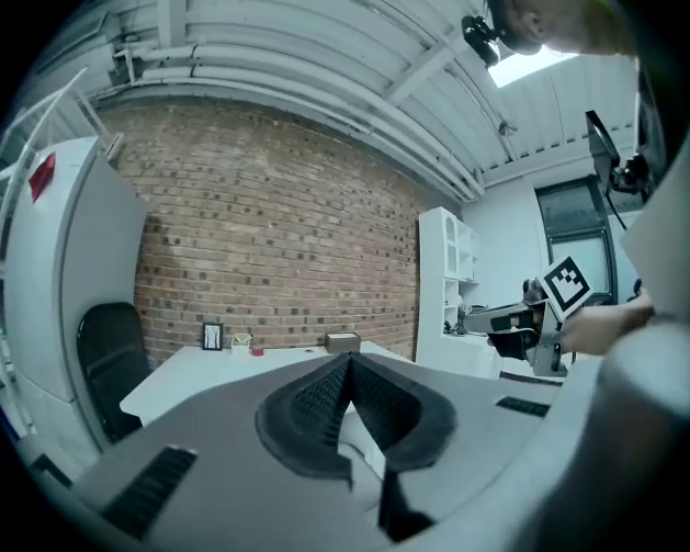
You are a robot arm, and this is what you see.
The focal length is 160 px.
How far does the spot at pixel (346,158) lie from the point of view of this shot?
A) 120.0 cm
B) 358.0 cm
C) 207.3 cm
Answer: A) 120.0 cm
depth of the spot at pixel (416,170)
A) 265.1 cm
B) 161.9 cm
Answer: B) 161.9 cm
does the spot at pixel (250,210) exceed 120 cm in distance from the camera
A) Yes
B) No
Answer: B) No
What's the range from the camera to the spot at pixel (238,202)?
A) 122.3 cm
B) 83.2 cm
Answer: B) 83.2 cm
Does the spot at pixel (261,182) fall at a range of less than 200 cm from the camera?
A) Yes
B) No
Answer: A) Yes
